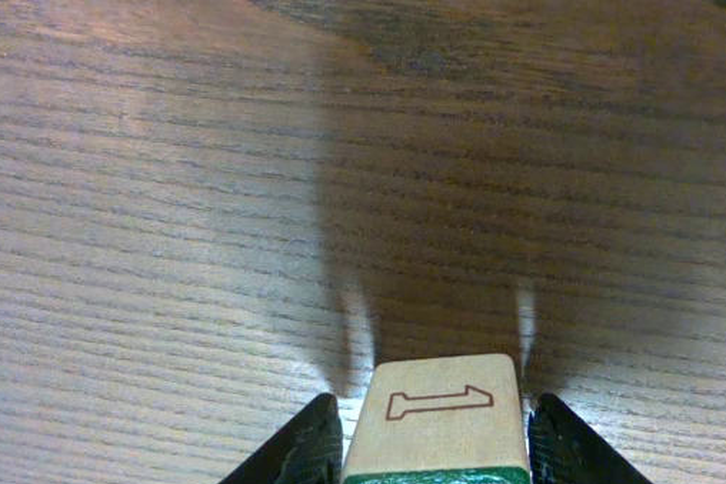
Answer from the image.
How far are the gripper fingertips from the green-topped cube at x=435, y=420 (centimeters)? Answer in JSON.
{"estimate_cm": 1.5}
